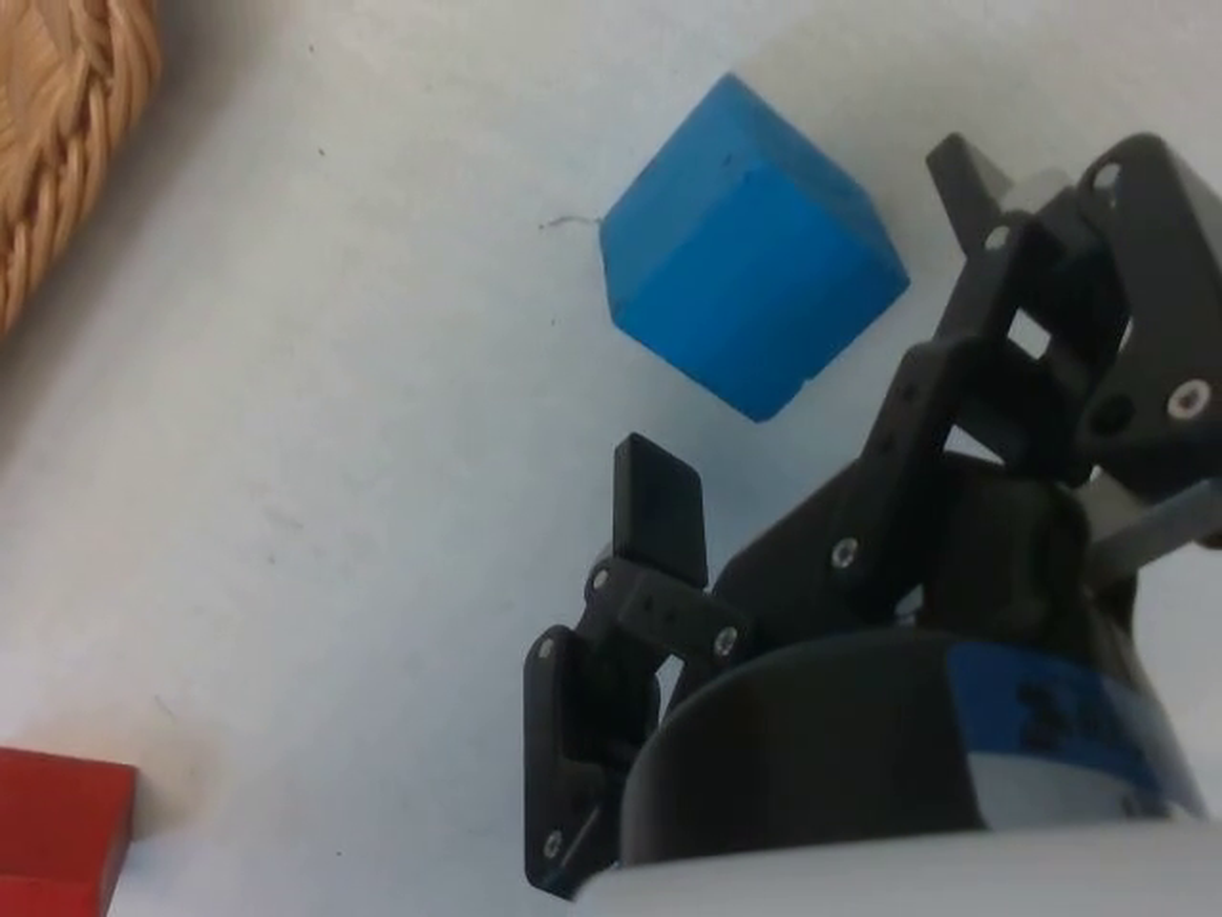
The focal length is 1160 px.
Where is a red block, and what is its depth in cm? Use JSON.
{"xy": [58, 833], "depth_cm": 39.4}
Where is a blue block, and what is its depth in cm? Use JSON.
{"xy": [755, 268], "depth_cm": 25.3}
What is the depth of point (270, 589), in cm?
37.2
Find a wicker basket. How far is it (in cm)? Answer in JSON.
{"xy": [58, 144], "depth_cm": 21.7}
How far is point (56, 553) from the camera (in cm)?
35.8
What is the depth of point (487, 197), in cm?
29.3
